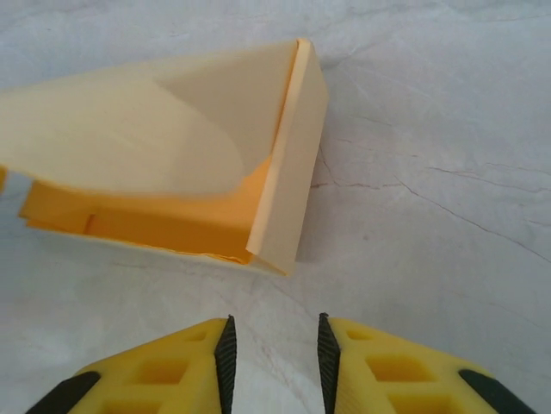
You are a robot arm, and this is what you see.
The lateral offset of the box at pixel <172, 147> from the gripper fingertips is 3.1 cm to the left.
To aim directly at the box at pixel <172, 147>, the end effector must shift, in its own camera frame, up.
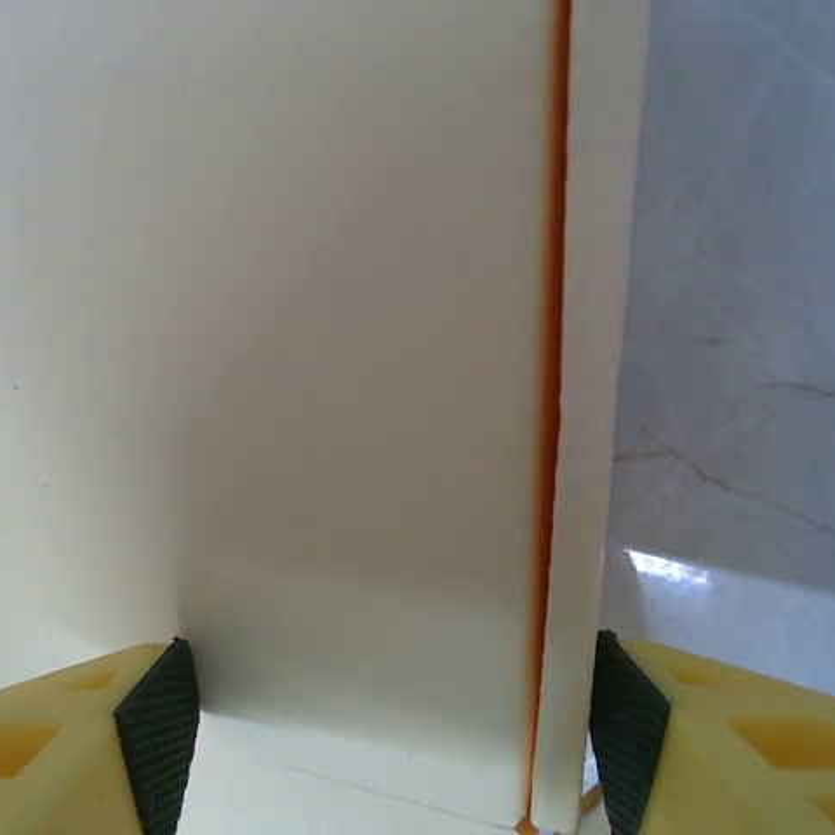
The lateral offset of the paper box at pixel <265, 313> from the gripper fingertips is 1.4 cm to the left.
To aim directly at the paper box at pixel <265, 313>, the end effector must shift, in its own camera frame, up.
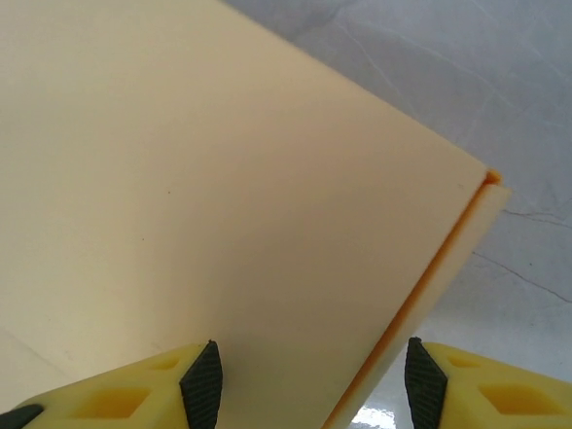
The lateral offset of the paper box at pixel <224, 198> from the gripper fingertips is 2.3 cm to the left.
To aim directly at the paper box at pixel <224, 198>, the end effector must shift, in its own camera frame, up.
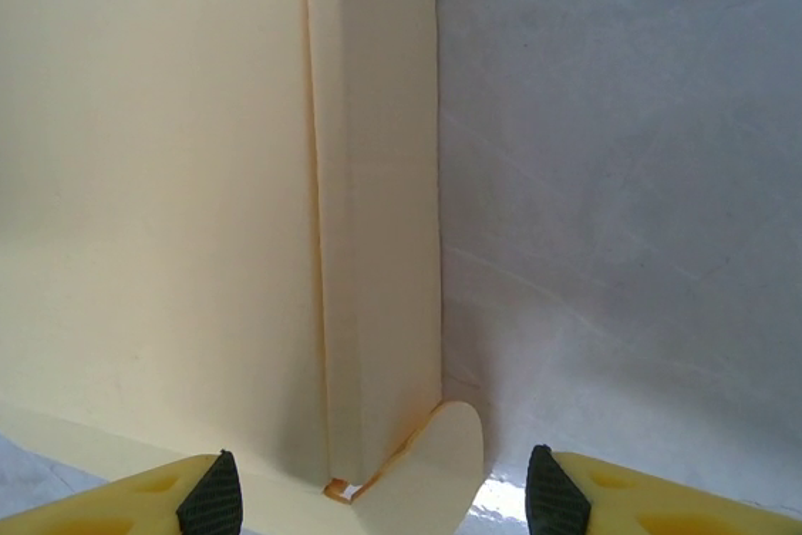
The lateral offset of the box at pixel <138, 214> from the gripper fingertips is 4.8 cm to the left.
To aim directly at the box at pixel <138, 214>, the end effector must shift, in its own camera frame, up.
